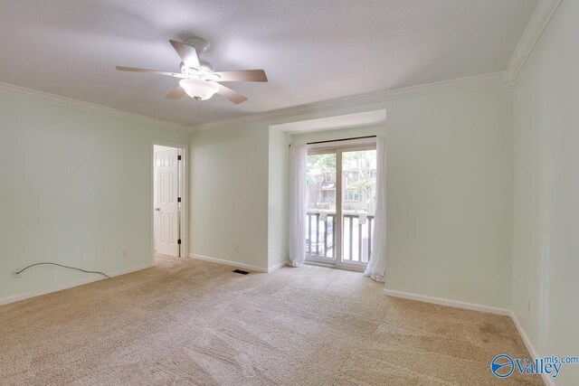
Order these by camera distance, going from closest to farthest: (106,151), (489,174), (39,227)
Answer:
(489,174) → (39,227) → (106,151)

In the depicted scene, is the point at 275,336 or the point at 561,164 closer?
the point at 561,164

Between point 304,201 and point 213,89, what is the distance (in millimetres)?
2667

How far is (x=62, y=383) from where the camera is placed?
1.78 meters

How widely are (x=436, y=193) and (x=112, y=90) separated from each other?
12.7ft

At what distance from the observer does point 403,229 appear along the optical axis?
3.18 m

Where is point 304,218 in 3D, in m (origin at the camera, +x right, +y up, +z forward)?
(0.25, -0.43, 4.54)

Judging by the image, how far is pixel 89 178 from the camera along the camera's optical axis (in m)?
3.68

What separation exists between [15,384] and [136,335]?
749 mm

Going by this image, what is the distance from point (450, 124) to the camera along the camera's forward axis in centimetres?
291

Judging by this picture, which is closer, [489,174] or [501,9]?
[501,9]

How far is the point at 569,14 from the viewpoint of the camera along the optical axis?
148cm

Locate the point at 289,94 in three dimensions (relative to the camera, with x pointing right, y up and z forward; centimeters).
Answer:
(-1, 120, 326)

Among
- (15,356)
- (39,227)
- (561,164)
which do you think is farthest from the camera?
(39,227)

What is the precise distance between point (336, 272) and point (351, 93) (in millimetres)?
2625

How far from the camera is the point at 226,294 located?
3307mm

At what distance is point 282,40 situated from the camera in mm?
2074

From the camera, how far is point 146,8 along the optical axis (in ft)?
5.57

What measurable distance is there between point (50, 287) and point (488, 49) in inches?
208

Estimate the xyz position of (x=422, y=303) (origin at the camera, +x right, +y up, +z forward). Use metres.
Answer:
(1.51, -1.25, 3.04)

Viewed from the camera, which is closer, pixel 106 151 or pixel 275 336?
pixel 275 336

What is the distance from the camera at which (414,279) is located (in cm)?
313

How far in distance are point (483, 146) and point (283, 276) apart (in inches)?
117
